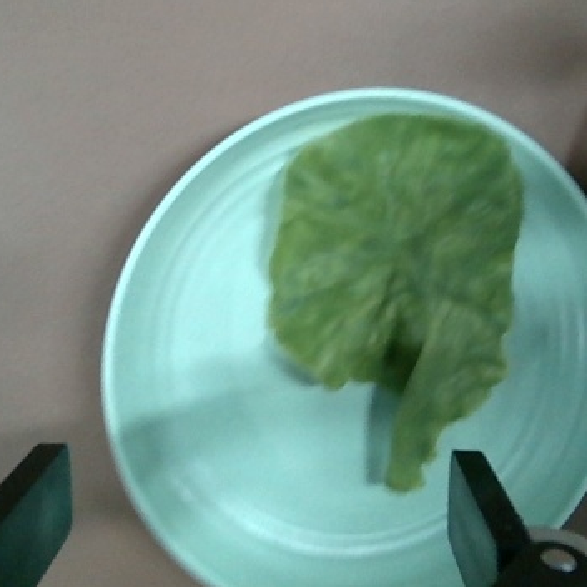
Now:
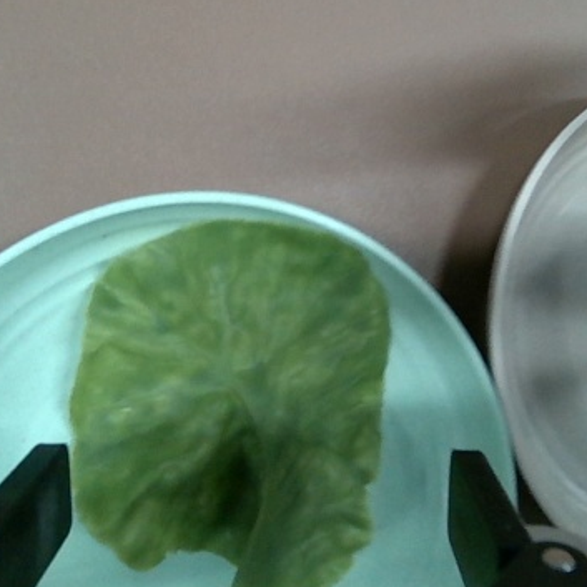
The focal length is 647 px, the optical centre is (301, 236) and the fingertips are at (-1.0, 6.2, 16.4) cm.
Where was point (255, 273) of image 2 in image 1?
[413, 159]
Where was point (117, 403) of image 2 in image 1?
[304, 263]
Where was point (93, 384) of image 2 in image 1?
[286, 248]
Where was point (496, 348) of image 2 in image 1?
out of view
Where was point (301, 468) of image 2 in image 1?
[452, 318]
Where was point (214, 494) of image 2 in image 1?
[382, 336]
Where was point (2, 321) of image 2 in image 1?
[214, 199]
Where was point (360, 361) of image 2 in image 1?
[498, 234]
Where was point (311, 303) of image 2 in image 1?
[459, 185]
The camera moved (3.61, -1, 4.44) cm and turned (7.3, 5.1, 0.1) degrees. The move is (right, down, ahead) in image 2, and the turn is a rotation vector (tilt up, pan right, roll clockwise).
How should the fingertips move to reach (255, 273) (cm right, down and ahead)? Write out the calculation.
Match in image 1: (413, 159)
Lens distortion: small
Corrected for the turn = (413, 159) rotated by (-7.3, -5.1, -0.1) degrees = (354, 242)
Disparity in x = 354 - 255 = 99 px
Pixels from centre = 354 - 301 = 53 px
Depth = (focal length * move right - pixels from centre * move ahead) / disparity = (647 * 3.61 - 53 * 4.44) / 99 = (2335.67 - 235.32) / 99 = 2100.35 / 99 = 21.2 cm
Right of the camera = (x - centre x) * depth / focal length = (255 - 301) * 21.2 / 647 = -1.5 cm
Down from the camera = (y - centre y) * depth / focal length = (273 - 236) * 21.2 / 647 = 1.2 cm
Offset = (right, down, depth) - fingertips = (-1.5, 1.2, 21.2) - (-1.0, 6.2, 16.4) = (-0.5, -5.0, 4.8) cm
If I closed now, would that point be between the fingertips? no
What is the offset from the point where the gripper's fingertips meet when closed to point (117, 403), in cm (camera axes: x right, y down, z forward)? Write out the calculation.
Match in image 1: (304, 263)
Lens distortion: small
Corrected for the turn = (304, 263) rotated by (-7.3, -5.1, -0.1) degrees = (246, 347)
Disparity in x = 246 - 117 = 129 px
Pixels from centre = 246 - 301 = -55 px
Depth = (focal length * move right - pixels from centre * move ahead) / disparity = (647 * 3.61 - (-55) * 4.44) / 129 = (2335.67 - (-244.2)) / 129 = 2579.87 / 129 = 20.0 cm
Right of the camera = (x - centre x) * depth / focal length = (117 - 301) * 20.0 / 647 = -5.7 cm
Down from the camera = (y - centre y) * depth / focal length = (403 - 236) * 20.0 / 647 = 5.2 cm
Offset = (right, down, depth) - fingertips = (-5.7, 5.2, 20.0) - (-1.0, 6.2, 16.4) = (-4.7, -1.0, 3.6) cm
If I closed now, would that point be between the fingertips? no
